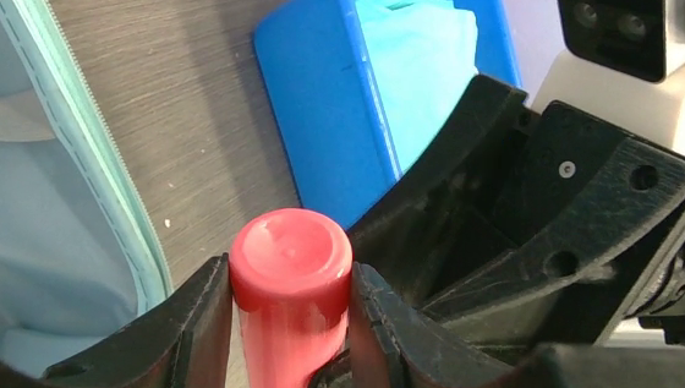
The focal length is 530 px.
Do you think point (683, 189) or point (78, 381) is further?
point (683, 189)

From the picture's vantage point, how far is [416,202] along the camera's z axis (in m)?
0.19

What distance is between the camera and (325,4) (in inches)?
16.27

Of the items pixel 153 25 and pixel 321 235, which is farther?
pixel 153 25

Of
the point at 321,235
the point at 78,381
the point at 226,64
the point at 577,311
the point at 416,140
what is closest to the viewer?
the point at 78,381

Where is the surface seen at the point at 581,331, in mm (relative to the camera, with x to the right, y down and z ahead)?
(74, 43, 171)

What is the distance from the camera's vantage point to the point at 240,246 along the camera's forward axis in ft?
0.45

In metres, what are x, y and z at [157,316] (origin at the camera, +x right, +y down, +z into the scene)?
(-0.034, 0.022, 0.093)

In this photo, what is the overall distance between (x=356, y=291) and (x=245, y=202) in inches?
13.74

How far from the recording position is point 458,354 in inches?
3.12

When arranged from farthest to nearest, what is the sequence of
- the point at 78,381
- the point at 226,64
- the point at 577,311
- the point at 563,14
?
1. the point at 226,64
2. the point at 563,14
3. the point at 577,311
4. the point at 78,381

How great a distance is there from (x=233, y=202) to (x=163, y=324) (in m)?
0.36

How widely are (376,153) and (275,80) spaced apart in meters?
0.13

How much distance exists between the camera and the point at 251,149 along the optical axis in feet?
1.54

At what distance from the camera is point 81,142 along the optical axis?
21.4 cm

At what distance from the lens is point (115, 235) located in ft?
0.75

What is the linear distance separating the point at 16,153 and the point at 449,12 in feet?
1.72

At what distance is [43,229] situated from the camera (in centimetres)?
23.7

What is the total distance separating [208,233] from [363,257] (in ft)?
0.83

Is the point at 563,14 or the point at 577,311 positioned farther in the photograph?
the point at 563,14

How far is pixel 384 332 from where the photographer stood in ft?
0.29

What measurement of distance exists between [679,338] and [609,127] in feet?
0.50

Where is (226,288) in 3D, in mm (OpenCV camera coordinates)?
(-28, 23, 127)
